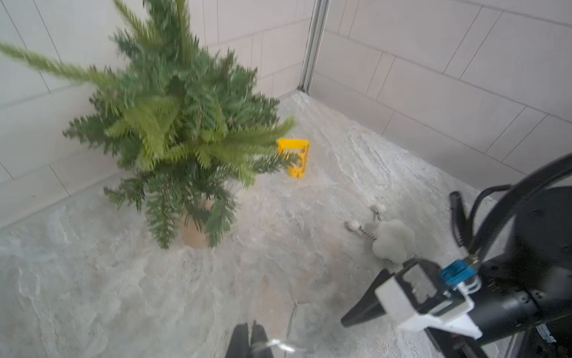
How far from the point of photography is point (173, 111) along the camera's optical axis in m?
0.21

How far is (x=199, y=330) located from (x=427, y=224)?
1.636 feet

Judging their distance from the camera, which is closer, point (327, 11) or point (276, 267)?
point (276, 267)

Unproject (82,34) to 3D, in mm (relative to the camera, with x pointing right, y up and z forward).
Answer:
(-352, 234, 395)

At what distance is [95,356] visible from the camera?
31.0cm

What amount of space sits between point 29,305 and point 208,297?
278 millimetres

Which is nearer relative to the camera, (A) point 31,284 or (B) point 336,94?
(A) point 31,284

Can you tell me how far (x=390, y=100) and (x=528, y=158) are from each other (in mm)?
330

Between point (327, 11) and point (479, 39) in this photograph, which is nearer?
point (479, 39)

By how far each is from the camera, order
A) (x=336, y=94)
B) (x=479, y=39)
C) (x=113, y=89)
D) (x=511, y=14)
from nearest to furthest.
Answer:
1. (x=113, y=89)
2. (x=511, y=14)
3. (x=479, y=39)
4. (x=336, y=94)

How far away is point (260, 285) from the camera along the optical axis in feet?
1.40

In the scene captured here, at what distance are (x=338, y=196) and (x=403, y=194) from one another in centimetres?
16.1

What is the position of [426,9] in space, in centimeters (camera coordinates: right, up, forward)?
(31.9, 36.8, 65.5)

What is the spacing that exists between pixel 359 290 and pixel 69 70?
0.48 m

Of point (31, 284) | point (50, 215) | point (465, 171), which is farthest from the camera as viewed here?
point (465, 171)

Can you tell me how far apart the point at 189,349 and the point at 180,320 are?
0.04m

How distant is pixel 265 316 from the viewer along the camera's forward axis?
1.295 ft

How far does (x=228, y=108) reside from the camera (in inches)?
10.38

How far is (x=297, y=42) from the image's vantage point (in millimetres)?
798

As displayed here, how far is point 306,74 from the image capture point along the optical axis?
0.91 m

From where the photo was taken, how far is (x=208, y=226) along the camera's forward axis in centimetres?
32.0

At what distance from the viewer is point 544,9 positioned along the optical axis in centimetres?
55.5

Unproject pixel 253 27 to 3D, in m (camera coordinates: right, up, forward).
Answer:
(-0.089, 0.363, 0.650)
